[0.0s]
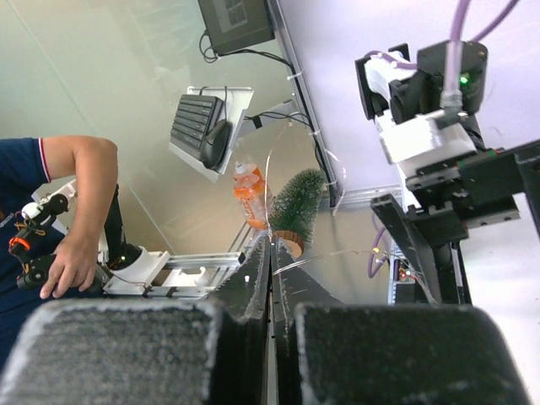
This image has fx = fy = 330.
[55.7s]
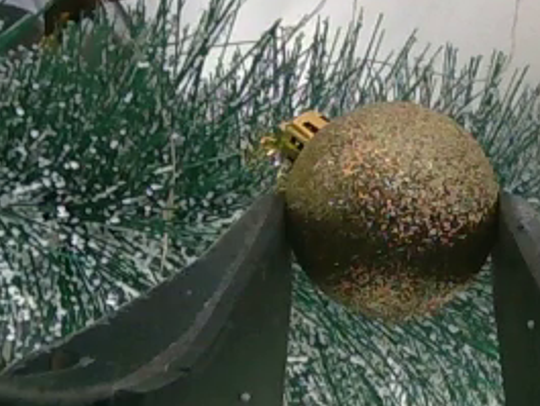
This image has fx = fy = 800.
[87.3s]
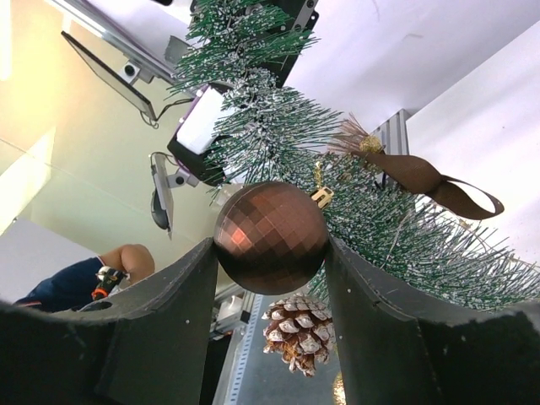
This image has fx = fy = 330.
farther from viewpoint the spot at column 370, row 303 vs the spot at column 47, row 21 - the spot at column 47, row 21
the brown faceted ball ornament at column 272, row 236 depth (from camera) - 13 cm
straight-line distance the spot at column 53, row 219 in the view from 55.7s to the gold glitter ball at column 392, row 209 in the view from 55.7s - 7 cm
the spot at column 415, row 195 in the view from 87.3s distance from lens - 21 cm
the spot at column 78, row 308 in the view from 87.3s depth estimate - 99 cm
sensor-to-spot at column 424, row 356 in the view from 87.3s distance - 5 cm
